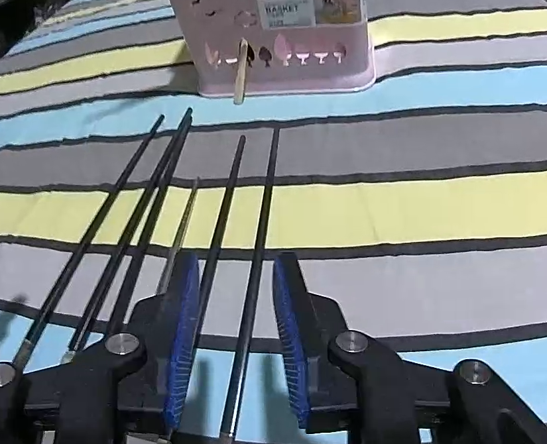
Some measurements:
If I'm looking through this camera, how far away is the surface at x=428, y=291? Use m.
0.191 m
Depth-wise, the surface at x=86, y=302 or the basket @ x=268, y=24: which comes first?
The surface at x=86, y=302
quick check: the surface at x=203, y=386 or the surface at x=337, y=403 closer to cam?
The surface at x=337, y=403
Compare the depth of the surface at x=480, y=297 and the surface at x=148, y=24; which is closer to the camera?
The surface at x=480, y=297
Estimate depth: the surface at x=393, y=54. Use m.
0.310 m
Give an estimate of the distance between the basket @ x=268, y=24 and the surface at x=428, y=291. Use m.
0.203 m
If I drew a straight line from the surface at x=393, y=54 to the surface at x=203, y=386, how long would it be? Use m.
0.285 m
